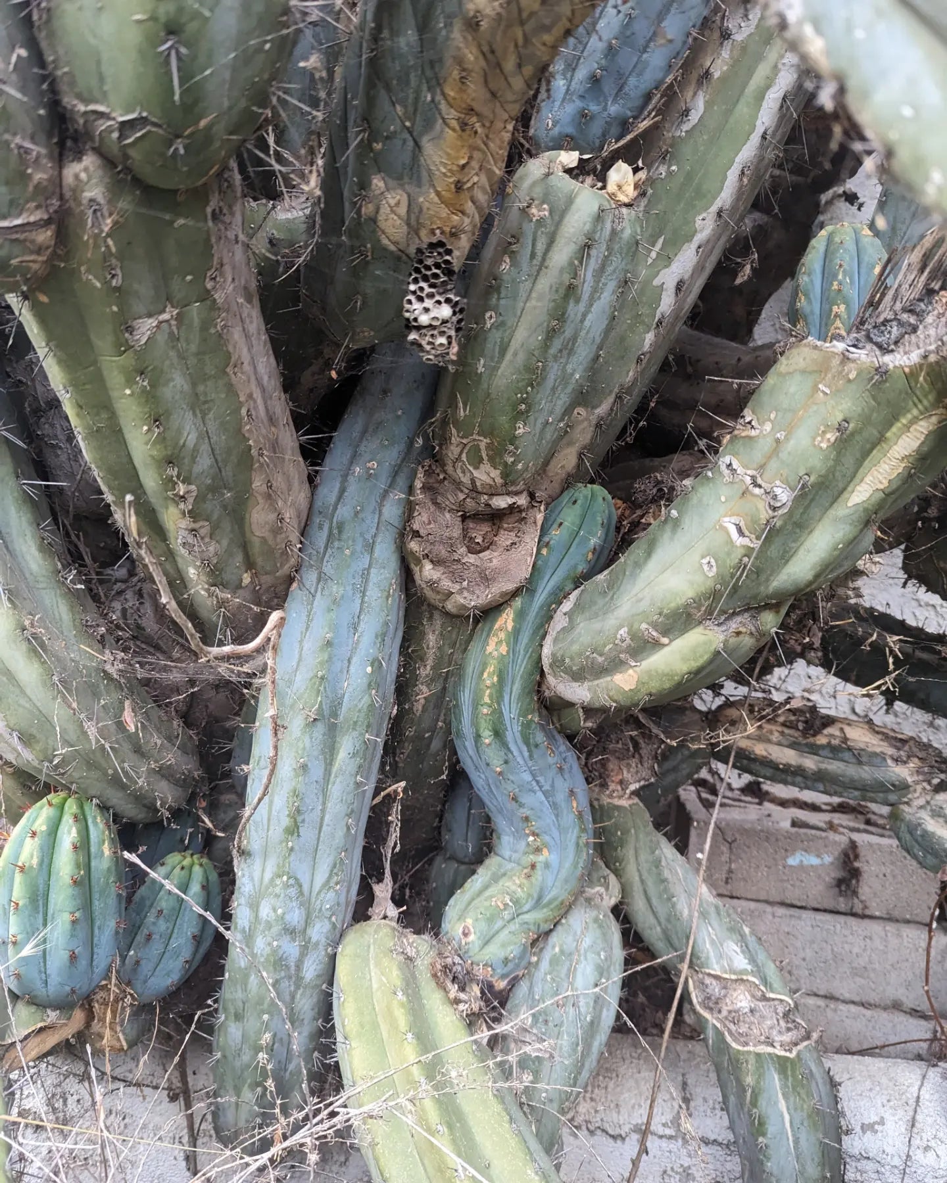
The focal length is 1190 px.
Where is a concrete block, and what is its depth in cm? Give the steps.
Location: (809, 860)
Edge pixels: (690, 829), (936, 893)
Span in pixels = √((936 − 690)² + (893 − 829)²) = 254 px
Physical span ≈ 22.0 cm
Depth = focal length × physical span ÷ span in pixels = 1190 × 22.0 ÷ 254 = 103.1 cm
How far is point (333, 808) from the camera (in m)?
0.607
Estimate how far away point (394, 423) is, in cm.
63.6
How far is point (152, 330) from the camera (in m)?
0.487
